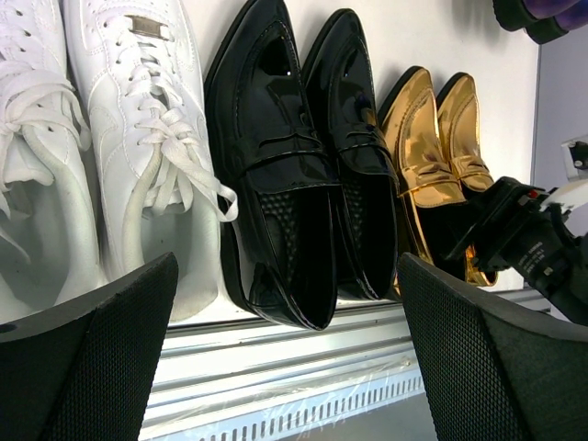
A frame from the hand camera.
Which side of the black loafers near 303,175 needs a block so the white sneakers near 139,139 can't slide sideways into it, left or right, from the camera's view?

left

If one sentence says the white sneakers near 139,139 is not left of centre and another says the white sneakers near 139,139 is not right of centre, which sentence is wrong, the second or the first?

the first

